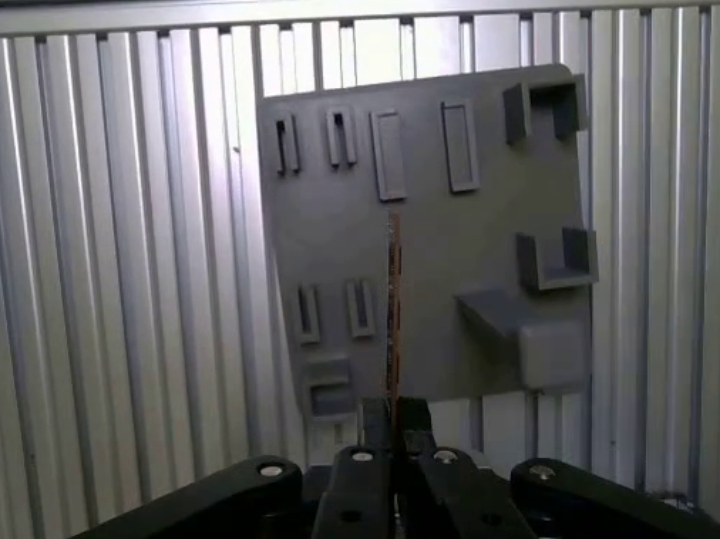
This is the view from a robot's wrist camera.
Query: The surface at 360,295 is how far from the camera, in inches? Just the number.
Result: 14.7
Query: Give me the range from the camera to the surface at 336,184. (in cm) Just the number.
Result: 36.4
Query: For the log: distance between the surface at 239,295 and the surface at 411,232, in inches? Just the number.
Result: 4.8
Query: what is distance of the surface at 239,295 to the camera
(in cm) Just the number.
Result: 37.8
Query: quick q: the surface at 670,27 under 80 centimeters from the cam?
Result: Yes
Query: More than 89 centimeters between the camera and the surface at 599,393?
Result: No
